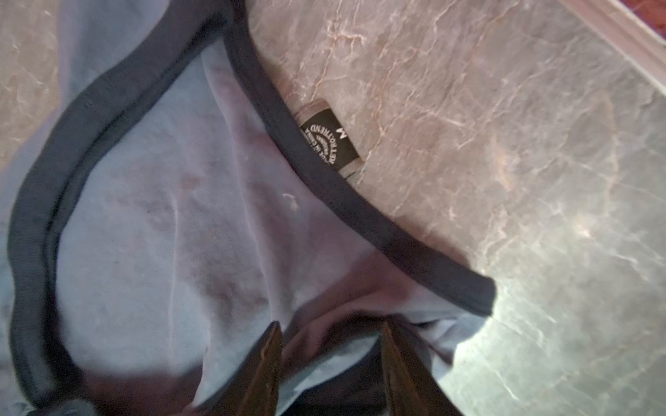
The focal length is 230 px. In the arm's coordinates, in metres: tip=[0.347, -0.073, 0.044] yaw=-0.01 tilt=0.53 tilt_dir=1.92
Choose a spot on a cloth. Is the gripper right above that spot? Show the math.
Cloth: pixel (218, 236)
Spot straight below the gripper: (337, 307)
Error right in the picture: about -0.065 m
Error up in the picture: about 0.034 m
Picture right, in the arm's axes = (cos(yaw), sin(yaw)) = (cos(-0.01), sin(-0.01)) = (1.000, -0.010)
Picture up, in the arm's axes = (-sin(yaw), cos(yaw)) = (0.010, 1.000)
Move = error right * picture right + error up * picture up = -0.065 * (1.000, -0.010) + 0.034 * (0.010, 1.000) = (-0.065, 0.035) m
Goal = tip + move = (0.347, -0.073) + (-0.065, 0.035) = (0.282, -0.038) m
Distance to move = sqrt((-0.065)^2 + 0.035^2) = 0.074 m
Lined up (within 0.02 m)? 0.074 >= 0.02, so no
